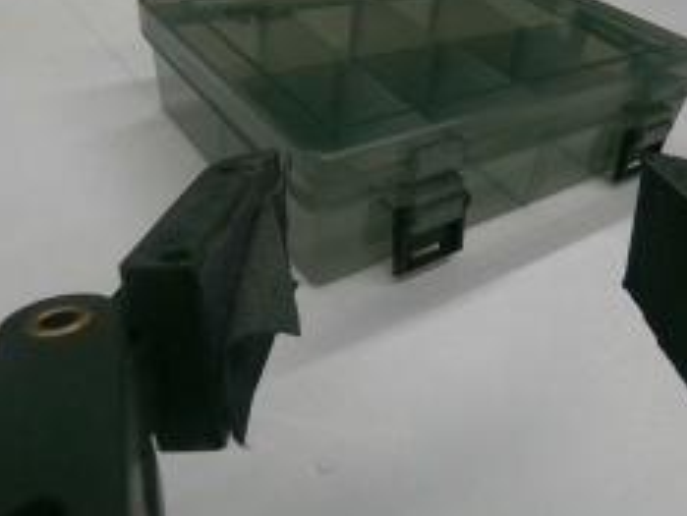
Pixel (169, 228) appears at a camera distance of 0.087 metres.
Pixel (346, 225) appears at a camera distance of 0.193 metres.
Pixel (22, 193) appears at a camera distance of 0.232 metres.
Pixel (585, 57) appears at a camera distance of 0.290 metres.
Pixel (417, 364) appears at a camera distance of 0.185 metres.
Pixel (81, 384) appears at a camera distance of 0.067 metres.
